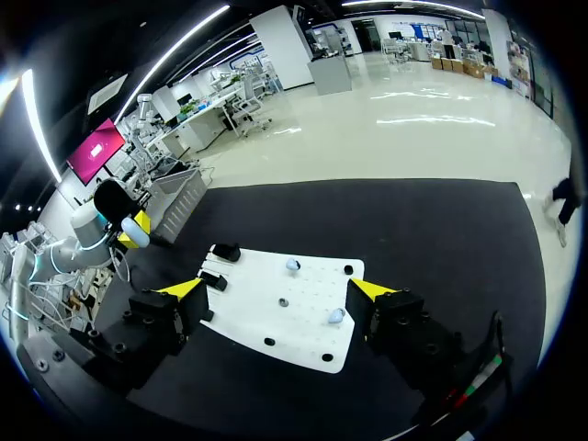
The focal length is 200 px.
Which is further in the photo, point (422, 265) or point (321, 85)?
point (321, 85)

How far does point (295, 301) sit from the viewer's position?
252mm

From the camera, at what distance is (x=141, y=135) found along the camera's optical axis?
2175 mm

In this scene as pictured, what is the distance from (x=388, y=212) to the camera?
294 millimetres

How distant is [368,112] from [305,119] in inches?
38.47

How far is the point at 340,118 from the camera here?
2363 mm

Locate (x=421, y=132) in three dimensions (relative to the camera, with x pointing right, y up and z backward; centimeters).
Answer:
(149.0, 88.6, -157.3)

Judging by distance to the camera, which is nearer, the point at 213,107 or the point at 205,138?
the point at 213,107

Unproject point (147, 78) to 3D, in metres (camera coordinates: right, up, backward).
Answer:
(-3.444, 3.457, -3.080)

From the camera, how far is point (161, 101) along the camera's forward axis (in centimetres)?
481.3

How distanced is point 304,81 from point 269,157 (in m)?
3.676

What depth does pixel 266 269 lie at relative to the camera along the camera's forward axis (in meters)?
0.306

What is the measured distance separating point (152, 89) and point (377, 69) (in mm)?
7095

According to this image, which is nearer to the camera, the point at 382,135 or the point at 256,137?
the point at 382,135

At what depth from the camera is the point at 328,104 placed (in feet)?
9.551

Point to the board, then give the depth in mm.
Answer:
[303,323], 226 mm

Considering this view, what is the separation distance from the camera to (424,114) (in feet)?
5.816

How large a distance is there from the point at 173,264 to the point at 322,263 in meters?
0.358
